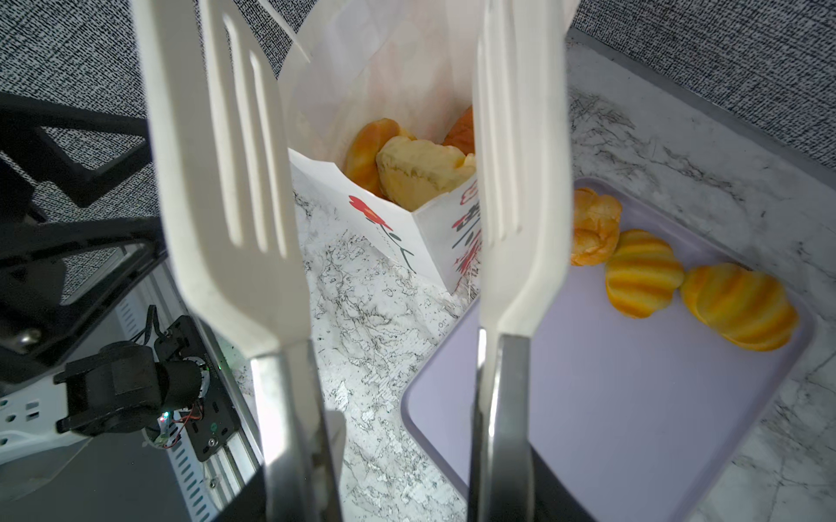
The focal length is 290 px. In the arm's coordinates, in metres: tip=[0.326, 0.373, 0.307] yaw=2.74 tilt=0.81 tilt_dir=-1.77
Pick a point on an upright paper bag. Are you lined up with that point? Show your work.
Upright paper bag: pixel (362, 58)
Spot straight below the gripper: (456, 376)
Gap right in the image ~ -0.051 m
Gap up in the image ~ 0.225 m
Image right, in the arm's axes = (cos(yaw), sin(yaw)) = (cos(2.74), sin(2.74)) = (-0.920, 0.391)
Image up, in the arm's axes = (-sin(yaw), cos(yaw)) = (-0.391, -0.920)
Move = gap right * image right + gap up * image up = -0.051 * (-0.920, 0.391) + 0.225 * (-0.391, -0.920) = (-0.041, -0.227) m
Target = tip + move = (0.326, 0.373) + (-0.041, -0.227) = (0.285, 0.146) m
Length of the move = sqrt((-0.041)**2 + (-0.227)**2) = 0.231 m
Lined up (within 0.02 m)? 0.231 >= 0.02, so no
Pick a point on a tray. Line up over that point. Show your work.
Tray: pixel (588, 406)
Spot straight below the gripper: (456, 376)
Gap right in the image ~ 0.144 m
Gap up in the image ~ -0.026 m
Image right, in the arm's axes = (cos(yaw), sin(yaw)) = (cos(2.74), sin(2.74)) = (-0.920, 0.391)
Image up, in the arm's axes = (-sin(yaw), cos(yaw)) = (-0.391, -0.920)
Move = gap right * image right + gap up * image up = 0.144 * (-0.920, 0.391) + (-0.026) * (-0.391, -0.920) = (-0.122, 0.080) m
Target = tip + move = (0.326, 0.373) + (-0.122, 0.080) = (0.204, 0.453) m
Length of the move = sqrt((-0.122)**2 + 0.080**2) = 0.146 m
Lined up before moving (within 0.02 m)? 0.146 >= 0.02, so no
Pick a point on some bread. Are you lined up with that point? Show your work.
Bread: pixel (420, 176)
Spot straight below the gripper: (456, 376)
Gap right in the image ~ -0.011 m
Gap up in the image ~ 0.147 m
Image right, in the arm's axes = (cos(yaw), sin(yaw)) = (cos(2.74), sin(2.74)) = (-0.920, 0.391)
Image up, in the arm's axes = (-sin(yaw), cos(yaw)) = (-0.391, -0.920)
Move = gap right * image right + gap up * image up = -0.011 * (-0.920, 0.391) + 0.147 * (-0.391, -0.920) = (-0.047, -0.140) m
Target = tip + move = (0.326, 0.373) + (-0.047, -0.140) = (0.279, 0.233) m
Length of the move = sqrt((-0.047)**2 + (-0.140)**2) = 0.148 m
Lined up (within 0.02 m)? 0.148 >= 0.02, so no
